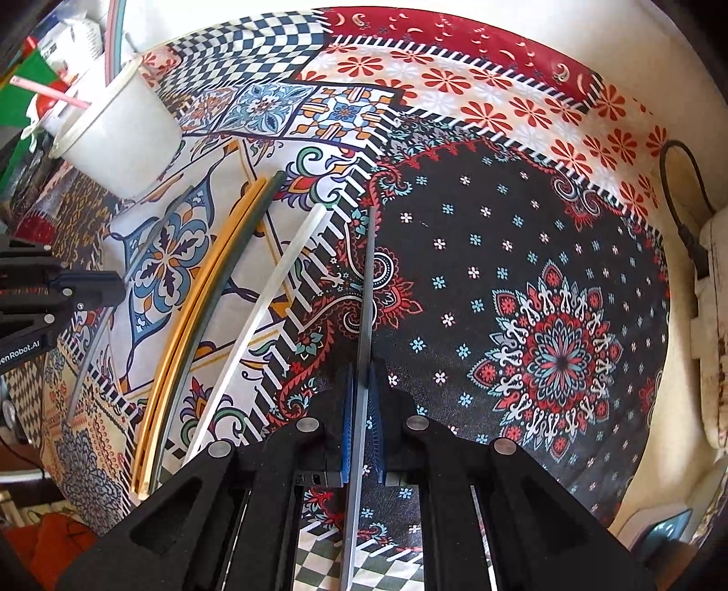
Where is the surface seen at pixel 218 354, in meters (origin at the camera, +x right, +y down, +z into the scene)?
(-0.072, 0.028, 0.133)

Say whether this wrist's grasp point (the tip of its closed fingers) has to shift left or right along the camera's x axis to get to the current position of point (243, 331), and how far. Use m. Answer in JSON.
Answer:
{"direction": "left", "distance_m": 0.058}

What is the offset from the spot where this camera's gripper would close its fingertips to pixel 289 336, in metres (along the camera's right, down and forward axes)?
(-0.033, -0.019, 0.003)

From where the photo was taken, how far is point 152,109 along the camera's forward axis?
12.7 cm

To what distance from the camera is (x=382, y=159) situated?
0.15 m

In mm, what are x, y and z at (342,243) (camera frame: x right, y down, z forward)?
(-7, -28, 140)

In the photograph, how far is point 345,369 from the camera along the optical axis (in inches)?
4.16

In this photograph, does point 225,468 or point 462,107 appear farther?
point 462,107

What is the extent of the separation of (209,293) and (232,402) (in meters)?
0.06

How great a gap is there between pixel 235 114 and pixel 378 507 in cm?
27.9

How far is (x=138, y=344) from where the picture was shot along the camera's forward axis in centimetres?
13.9

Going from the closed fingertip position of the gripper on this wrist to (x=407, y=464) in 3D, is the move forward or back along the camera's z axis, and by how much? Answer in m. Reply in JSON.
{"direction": "back", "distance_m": 0.068}

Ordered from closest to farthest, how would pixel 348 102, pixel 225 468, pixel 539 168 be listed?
pixel 225 468 < pixel 539 168 < pixel 348 102

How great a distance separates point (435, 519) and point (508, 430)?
9.6 cm

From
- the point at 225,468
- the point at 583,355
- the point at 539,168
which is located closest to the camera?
the point at 225,468

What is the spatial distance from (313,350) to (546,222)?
15.0 centimetres

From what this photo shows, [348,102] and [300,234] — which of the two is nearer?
[300,234]

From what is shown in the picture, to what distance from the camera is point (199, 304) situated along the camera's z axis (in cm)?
13.6

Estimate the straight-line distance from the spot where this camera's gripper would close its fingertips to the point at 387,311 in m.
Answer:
0.03

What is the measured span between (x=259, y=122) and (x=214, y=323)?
0.475ft

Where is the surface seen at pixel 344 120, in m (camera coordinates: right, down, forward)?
(-0.008, -0.120, 0.160)

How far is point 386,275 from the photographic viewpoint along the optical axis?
0.14m

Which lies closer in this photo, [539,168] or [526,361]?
[526,361]

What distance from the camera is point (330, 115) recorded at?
163mm

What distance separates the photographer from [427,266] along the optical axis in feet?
0.44

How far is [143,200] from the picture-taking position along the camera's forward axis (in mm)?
164

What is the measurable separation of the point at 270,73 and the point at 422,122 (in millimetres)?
152
